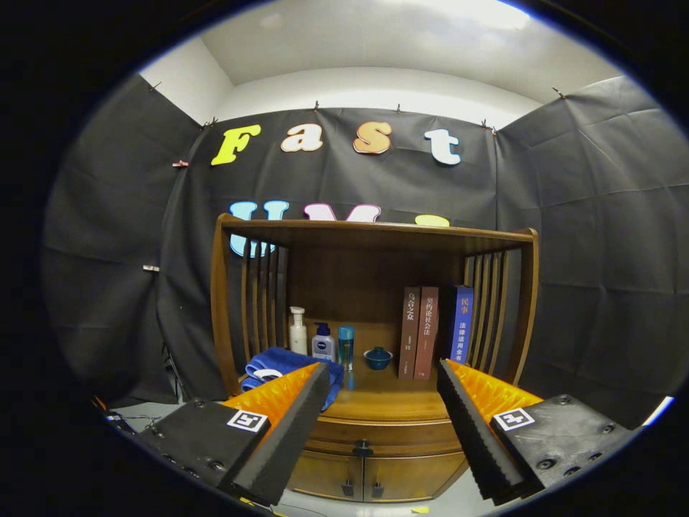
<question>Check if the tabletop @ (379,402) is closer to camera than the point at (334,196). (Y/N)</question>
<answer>Y</answer>
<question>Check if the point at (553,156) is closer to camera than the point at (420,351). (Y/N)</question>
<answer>N</answer>
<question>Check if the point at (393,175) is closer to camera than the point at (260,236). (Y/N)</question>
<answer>N</answer>
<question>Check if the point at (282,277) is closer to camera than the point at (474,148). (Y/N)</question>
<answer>Y</answer>
